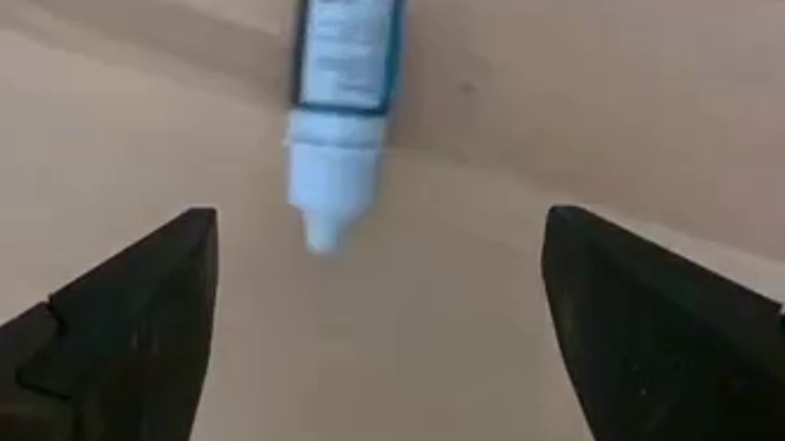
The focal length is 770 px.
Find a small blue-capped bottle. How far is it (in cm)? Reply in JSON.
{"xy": [352, 20], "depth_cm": 13.1}
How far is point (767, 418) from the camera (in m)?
0.063
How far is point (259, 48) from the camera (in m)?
0.151
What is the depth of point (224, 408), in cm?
15.8
